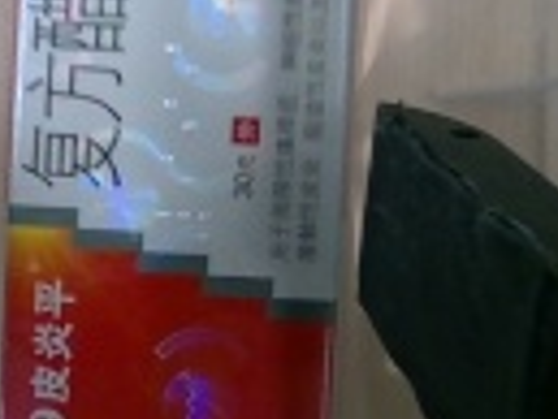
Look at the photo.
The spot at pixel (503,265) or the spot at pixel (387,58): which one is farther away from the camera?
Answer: spot at pixel (387,58)
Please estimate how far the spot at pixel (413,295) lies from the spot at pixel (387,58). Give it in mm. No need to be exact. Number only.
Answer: 51
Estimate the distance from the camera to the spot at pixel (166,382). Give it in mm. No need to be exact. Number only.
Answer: 113
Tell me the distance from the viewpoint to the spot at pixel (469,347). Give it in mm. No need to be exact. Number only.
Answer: 88
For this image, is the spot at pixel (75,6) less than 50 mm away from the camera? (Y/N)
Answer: N
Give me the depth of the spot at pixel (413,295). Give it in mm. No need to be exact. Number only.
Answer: 100
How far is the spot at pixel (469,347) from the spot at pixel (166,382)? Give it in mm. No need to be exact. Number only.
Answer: 39
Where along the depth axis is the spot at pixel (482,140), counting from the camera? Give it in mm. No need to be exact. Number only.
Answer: 96
